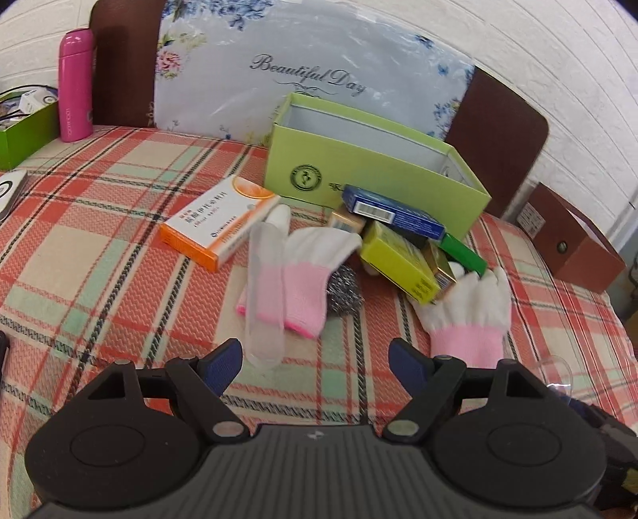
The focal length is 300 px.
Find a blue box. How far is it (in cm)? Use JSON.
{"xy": [393, 210], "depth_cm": 28.5}
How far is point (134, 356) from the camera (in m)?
0.173
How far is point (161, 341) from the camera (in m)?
0.188
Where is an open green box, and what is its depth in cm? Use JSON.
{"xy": [375, 168], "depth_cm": 30.6}
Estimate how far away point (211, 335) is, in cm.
20.5
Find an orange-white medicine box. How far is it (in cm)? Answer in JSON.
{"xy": [217, 224], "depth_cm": 25.6}
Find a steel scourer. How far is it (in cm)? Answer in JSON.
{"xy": [344, 288], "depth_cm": 21.6}
